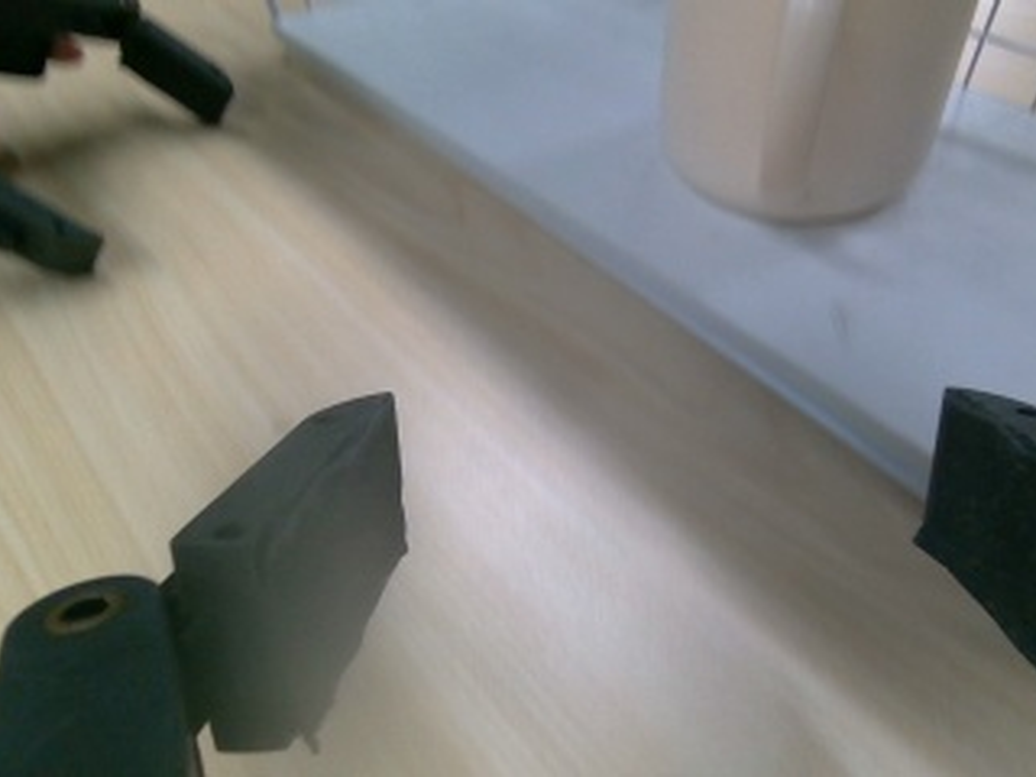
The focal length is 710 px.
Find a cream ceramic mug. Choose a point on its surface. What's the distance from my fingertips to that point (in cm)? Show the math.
Where the fingertips would meet: at (659, 428), depth ≈ 11.2 cm
Cream ceramic mug: at (807, 82), depth ≈ 17.5 cm
Ahead = object depth − fingertip depth = 17.5 − 11.2 = 6.3 cm
Right of the fingertips ≈ 4.2 cm
Down from the fingertips ≈ -8.3 cm
Total distance = √(ahead² + right² + down²) = √(6.3² + 4.2² + (-8.3)²) = 11.2 cm
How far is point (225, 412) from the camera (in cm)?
19.3
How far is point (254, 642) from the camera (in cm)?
6.6
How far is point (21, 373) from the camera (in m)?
0.205
